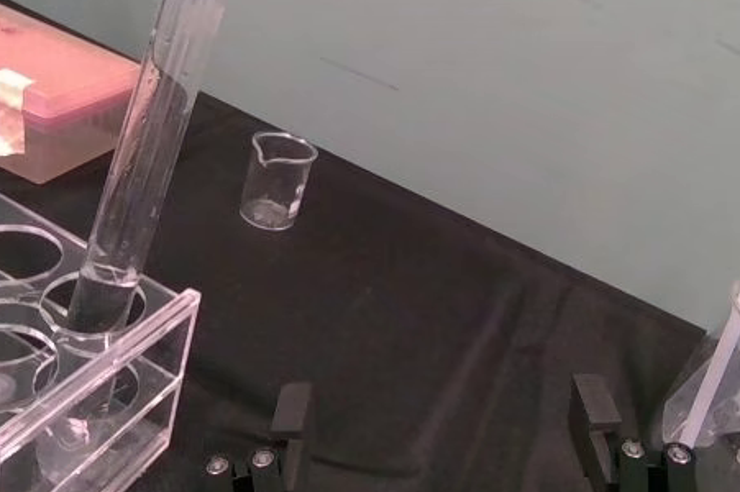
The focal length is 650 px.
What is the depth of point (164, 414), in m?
0.242
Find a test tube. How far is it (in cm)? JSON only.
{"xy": [127, 259], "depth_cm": 18.1}
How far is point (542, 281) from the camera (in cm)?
44.4
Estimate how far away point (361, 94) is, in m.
0.790
